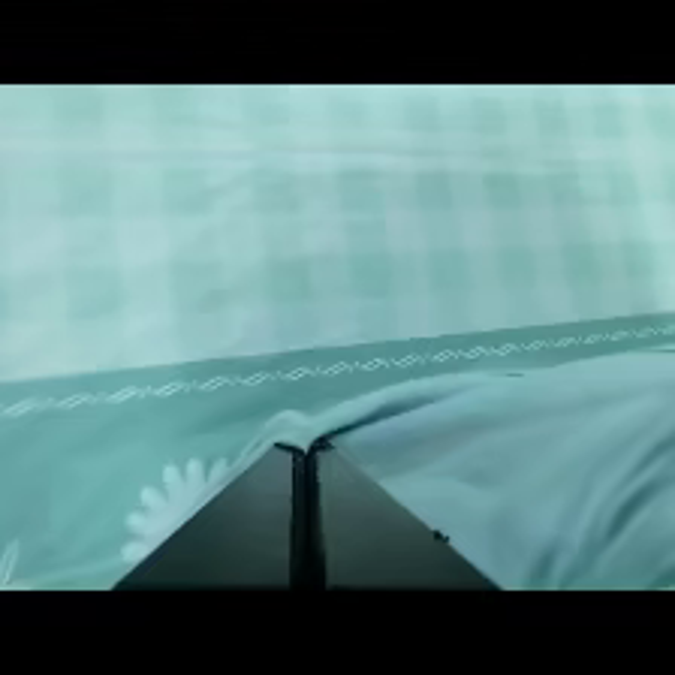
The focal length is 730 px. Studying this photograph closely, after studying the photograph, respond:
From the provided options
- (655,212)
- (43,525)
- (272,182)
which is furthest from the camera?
(655,212)

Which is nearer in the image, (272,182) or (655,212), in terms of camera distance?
(272,182)

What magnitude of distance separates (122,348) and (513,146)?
0.435m

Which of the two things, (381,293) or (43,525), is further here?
(381,293)

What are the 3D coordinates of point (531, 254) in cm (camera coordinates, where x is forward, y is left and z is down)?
(69.7, -21.0, -9.1)

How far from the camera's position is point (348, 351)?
607mm

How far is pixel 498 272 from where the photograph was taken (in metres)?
0.679

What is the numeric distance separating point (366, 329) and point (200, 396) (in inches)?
6.11

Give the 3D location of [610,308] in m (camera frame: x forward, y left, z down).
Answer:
(0.722, -0.295, -0.040)

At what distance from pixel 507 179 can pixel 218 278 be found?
31.4cm

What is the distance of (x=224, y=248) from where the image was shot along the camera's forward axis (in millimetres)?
586

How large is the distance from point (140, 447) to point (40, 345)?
0.102 metres

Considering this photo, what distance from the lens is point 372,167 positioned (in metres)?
0.654

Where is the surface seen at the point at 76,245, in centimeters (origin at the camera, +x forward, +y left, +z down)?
(54.4, 17.8, -7.8)

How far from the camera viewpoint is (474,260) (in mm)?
671

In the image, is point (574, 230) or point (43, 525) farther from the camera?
point (574, 230)

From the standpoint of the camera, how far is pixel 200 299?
57.0cm

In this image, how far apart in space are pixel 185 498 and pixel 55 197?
247mm

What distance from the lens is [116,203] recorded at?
562 mm

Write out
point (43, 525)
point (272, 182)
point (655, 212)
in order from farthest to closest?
point (655, 212) → point (272, 182) → point (43, 525)

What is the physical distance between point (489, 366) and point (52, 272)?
0.380 m

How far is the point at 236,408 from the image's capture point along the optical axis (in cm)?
56.1

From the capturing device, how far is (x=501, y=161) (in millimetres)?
709
